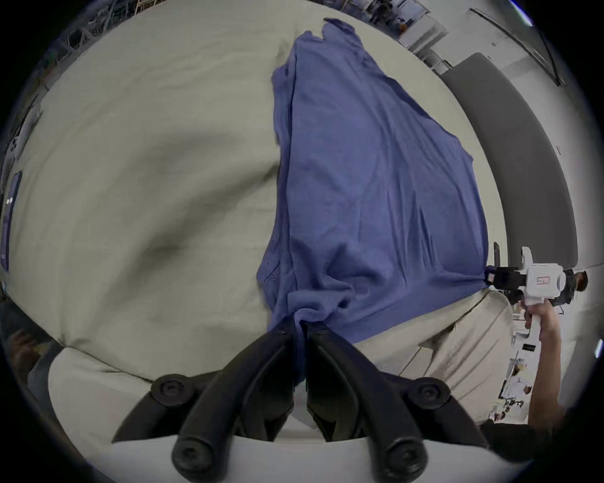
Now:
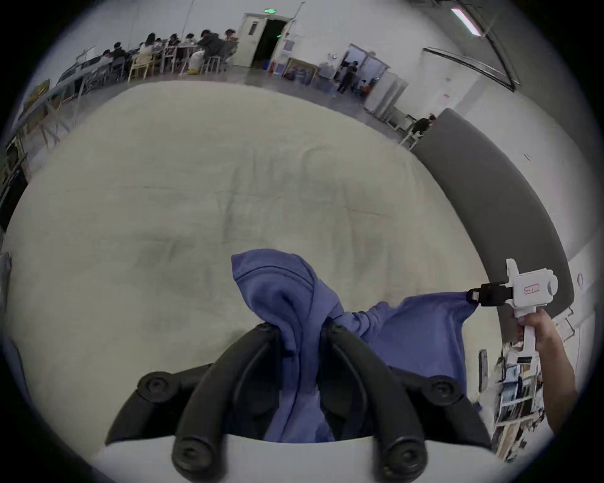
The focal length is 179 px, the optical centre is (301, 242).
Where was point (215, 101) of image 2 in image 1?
out of view
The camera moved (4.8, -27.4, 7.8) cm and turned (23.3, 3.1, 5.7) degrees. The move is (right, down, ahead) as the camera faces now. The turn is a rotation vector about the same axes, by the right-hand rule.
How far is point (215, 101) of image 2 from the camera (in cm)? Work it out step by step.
Same point in image 1: out of view, so can't triangulate
Depth ≈ 45.2 cm
